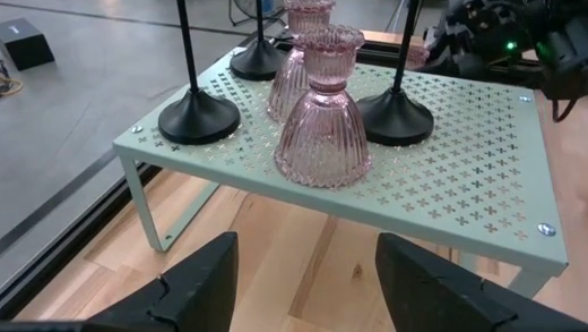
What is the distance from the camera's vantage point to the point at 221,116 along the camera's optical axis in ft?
0.981

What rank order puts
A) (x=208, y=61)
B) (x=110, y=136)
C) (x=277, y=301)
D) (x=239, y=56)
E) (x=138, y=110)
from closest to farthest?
1. (x=277, y=301)
2. (x=239, y=56)
3. (x=110, y=136)
4. (x=138, y=110)
5. (x=208, y=61)

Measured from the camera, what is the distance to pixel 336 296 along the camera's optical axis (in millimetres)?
336

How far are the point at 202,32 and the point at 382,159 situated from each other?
3361 millimetres

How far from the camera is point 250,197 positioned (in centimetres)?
43.6

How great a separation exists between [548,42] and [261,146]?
37.4 centimetres

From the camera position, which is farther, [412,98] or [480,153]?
[412,98]

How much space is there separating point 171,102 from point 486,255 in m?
0.273

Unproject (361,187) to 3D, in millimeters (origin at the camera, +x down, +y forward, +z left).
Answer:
(15, 250, -45)

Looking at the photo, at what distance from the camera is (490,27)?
18.18 inches

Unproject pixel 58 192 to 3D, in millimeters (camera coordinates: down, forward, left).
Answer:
(123, 1666, 1119)

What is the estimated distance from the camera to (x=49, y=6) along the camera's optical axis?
12.622 feet

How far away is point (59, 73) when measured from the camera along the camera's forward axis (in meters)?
2.675

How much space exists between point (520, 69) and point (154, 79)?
241.3 centimetres

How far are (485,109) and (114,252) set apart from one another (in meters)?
0.385

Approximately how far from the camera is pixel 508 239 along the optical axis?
215 millimetres

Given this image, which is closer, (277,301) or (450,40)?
(277,301)

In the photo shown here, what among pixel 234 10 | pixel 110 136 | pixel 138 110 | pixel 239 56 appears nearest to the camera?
pixel 239 56

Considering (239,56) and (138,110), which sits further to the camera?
(138,110)

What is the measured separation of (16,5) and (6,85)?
1950mm

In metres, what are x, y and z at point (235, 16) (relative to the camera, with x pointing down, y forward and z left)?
(-1.431, 3.555, 0.564)

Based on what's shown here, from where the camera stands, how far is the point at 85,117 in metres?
2.192

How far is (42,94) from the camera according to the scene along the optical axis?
2.428 meters
